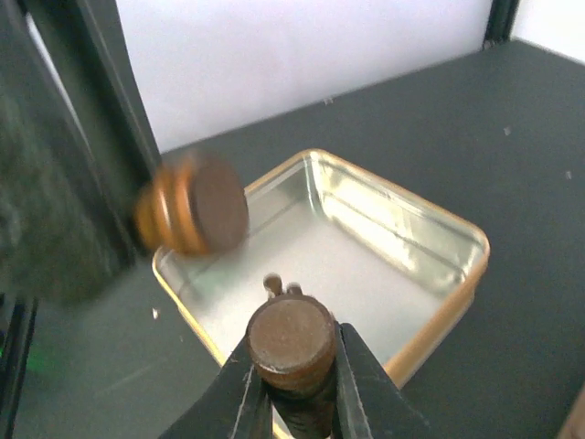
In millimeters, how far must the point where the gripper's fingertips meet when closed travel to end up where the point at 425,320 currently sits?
195

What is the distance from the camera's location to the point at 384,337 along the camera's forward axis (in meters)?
0.255

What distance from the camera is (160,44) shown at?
465mm

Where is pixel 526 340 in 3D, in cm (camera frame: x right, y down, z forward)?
(16.2, 8.2, 24.1)

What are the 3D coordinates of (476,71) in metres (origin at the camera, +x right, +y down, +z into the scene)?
(0.269, -0.213, 0.507)

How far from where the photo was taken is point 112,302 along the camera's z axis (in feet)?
1.055

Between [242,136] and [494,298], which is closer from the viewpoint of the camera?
[494,298]

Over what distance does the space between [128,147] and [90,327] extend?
0.988ft

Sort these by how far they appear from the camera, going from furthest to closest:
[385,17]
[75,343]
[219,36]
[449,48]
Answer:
[449,48]
[385,17]
[219,36]
[75,343]

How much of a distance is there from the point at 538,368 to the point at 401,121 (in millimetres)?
312

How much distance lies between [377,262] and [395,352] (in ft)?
0.256

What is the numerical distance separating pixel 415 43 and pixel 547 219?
0.400 m

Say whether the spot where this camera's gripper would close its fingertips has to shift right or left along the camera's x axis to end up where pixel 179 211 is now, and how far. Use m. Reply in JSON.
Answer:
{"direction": "left", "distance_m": 0.017}

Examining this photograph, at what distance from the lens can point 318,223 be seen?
0.345 m

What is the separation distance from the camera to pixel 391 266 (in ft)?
0.973

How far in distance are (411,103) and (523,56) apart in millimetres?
206

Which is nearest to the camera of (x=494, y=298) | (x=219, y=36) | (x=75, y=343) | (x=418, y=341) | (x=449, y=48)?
(x=418, y=341)

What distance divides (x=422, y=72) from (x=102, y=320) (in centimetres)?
52.4

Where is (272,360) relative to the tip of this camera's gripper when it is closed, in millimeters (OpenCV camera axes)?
(-6, -9, -35)

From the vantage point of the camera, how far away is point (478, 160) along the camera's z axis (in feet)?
1.229

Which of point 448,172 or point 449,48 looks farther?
point 449,48

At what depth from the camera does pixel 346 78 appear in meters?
0.584

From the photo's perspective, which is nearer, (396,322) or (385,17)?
(396,322)

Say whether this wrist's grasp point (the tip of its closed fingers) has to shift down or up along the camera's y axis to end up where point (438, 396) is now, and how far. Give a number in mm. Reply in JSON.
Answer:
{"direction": "down", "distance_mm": 79}

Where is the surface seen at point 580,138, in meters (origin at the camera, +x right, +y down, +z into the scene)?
(0.308, -0.087, 0.373)

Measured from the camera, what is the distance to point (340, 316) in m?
0.273

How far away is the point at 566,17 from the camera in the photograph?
51.9 cm
